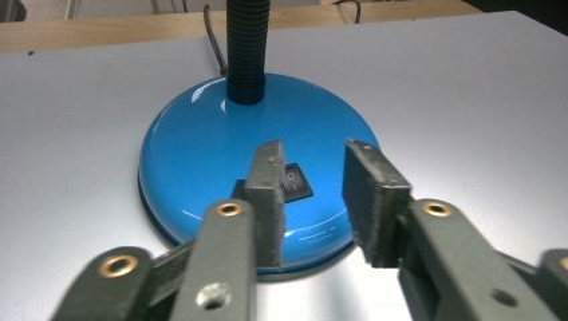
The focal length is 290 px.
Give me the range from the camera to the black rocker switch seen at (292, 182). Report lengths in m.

0.142

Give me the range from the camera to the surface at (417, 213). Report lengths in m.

0.068

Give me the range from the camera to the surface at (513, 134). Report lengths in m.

0.232

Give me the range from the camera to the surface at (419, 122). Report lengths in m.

0.228

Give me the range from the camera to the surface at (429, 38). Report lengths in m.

0.339

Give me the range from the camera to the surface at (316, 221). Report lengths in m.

0.134

